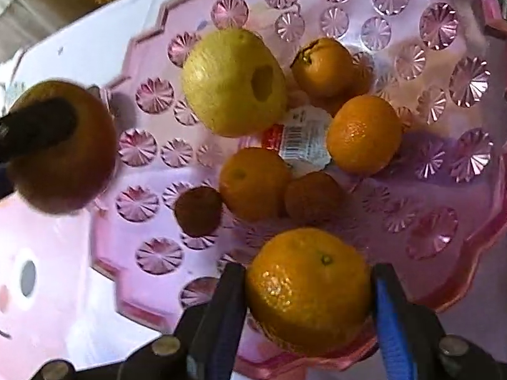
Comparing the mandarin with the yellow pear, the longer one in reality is the yellow pear.
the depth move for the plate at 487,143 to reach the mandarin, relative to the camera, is closer
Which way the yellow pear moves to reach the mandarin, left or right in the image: right.
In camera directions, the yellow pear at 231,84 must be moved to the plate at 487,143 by 128 mm right, 37 mm down and 45 mm back.
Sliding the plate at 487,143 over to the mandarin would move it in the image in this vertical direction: down.
